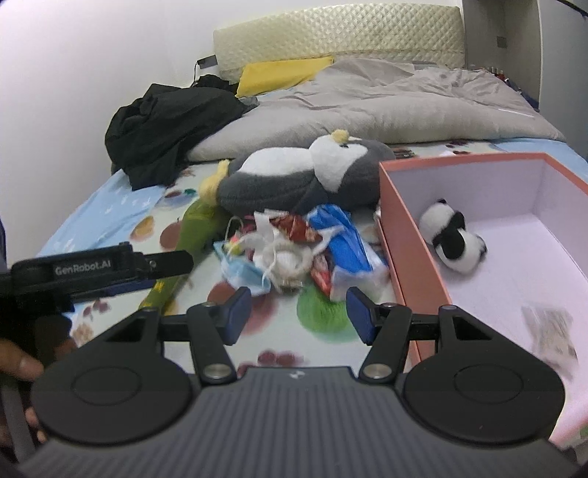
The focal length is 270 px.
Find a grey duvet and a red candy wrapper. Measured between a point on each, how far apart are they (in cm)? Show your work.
Grey duvet: at (384, 102), depth ≈ 64.9 cm
Red candy wrapper: at (293, 224), depth ≈ 35.4 cm
Gap across the image ≈ 40.8 cm
Depth gap = 64.9 − 35.4 = 29.5 cm
Straight-line distance = √(gap across the image² + depth gap²) = √(40.8² + 29.5²) = 50.3 cm
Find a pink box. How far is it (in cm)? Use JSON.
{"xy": [525, 203], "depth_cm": 34.8}
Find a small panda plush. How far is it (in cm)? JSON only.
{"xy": [460, 249], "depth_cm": 28.3}
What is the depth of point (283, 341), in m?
0.288
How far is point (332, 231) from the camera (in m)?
0.353
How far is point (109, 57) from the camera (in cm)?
116.5
